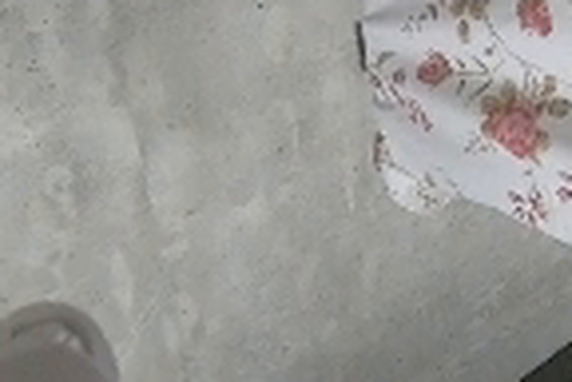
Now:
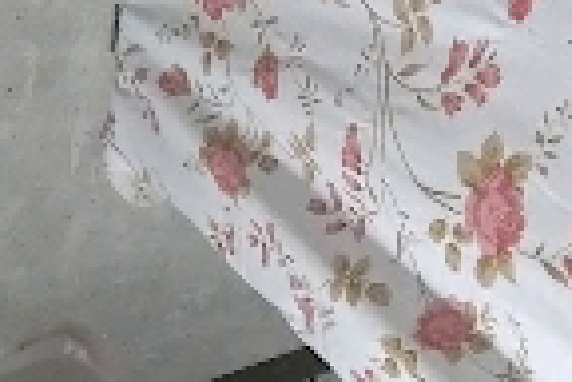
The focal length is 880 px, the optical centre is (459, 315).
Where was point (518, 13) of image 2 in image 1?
out of view
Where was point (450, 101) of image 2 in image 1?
out of view
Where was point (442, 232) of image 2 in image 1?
out of view
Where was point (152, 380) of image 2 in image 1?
out of view
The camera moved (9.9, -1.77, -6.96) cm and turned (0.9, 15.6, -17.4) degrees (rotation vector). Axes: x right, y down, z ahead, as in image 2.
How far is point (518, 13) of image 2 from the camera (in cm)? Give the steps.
Match in image 1: out of view, so can't triangulate
Estimated depth: about 59.9 cm
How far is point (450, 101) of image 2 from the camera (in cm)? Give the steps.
Match in image 1: out of view, so can't triangulate
Estimated depth: about 64.3 cm
